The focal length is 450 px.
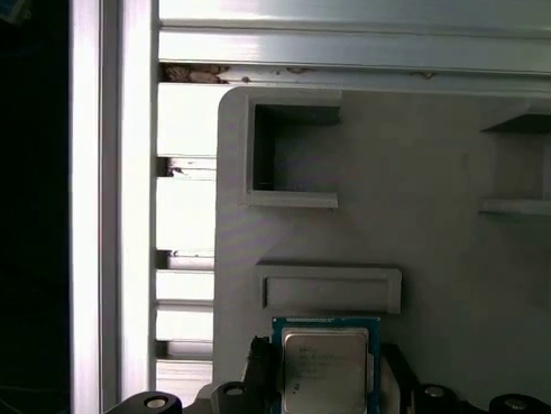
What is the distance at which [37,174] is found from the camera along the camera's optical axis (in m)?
1.064

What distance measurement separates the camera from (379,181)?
181 millimetres

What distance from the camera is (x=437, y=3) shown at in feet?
0.607

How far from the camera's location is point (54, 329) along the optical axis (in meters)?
1.081

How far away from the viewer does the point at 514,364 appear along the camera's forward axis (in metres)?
0.180

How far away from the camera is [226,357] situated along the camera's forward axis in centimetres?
18.7

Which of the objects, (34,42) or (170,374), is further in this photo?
(34,42)

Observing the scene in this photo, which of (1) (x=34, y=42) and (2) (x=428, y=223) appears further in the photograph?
(1) (x=34, y=42)

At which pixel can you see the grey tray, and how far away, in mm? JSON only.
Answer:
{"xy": [455, 244], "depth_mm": 179}

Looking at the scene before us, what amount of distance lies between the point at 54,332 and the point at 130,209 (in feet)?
3.419

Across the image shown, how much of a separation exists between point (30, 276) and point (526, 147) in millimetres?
1144

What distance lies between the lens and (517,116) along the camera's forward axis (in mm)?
146

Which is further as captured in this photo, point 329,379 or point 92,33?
point 92,33

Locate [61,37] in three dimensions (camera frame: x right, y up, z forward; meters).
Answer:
(-0.487, 0.386, 1.050)

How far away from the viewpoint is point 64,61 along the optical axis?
105.1 cm

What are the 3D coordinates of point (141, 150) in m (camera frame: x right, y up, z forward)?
(-0.057, 0.024, 0.195)

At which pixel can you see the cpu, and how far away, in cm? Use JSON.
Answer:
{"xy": [324, 368], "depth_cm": 15.2}

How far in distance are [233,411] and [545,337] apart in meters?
0.147

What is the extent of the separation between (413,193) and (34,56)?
1.115m
